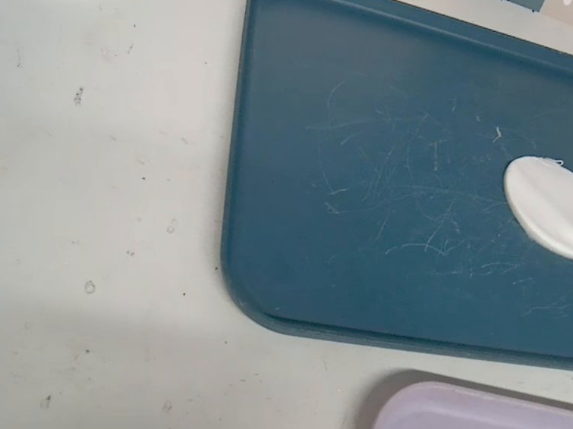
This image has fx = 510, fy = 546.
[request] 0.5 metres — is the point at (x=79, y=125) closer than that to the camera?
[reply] Yes.
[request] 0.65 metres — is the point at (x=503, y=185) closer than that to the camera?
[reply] Yes.
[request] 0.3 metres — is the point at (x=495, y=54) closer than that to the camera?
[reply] No.
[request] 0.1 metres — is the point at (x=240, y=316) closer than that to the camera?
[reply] No.
